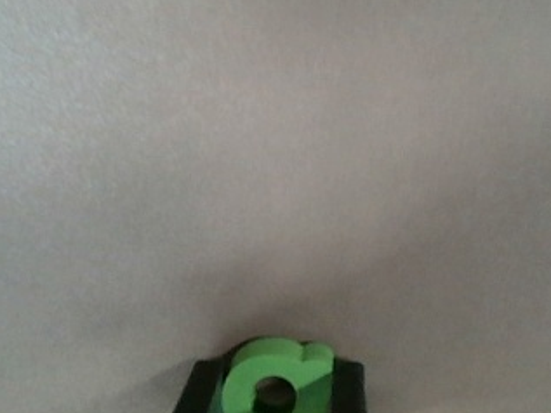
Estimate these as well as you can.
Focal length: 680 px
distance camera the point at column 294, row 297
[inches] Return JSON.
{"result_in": 6.1}
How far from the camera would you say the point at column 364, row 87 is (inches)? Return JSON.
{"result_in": 5.5}
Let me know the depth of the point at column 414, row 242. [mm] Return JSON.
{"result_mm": 150}
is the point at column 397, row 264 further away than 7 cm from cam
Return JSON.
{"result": true}
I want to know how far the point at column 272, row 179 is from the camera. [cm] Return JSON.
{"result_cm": 14.8}
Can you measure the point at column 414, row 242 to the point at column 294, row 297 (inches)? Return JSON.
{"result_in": 1.2}
